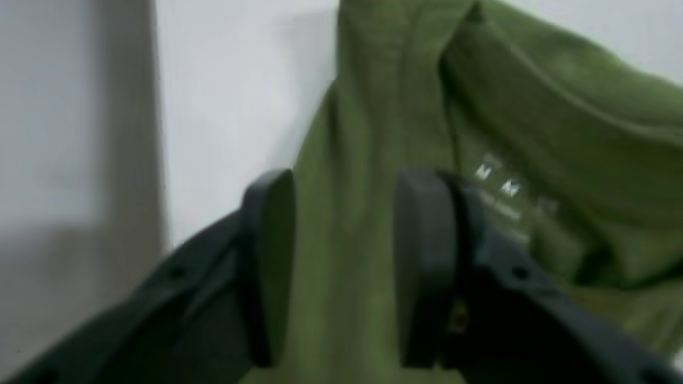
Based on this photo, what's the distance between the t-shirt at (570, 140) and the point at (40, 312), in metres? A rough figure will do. 0.43 metres
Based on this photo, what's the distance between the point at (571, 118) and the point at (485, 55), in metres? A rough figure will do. 0.05 metres
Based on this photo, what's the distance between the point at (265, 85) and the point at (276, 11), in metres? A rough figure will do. 0.04 metres
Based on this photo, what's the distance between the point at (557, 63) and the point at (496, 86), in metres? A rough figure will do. 0.03 metres
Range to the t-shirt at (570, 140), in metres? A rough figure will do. 0.20 metres
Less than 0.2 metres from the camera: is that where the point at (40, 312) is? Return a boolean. False
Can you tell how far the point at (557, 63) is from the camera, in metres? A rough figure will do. 0.21 metres
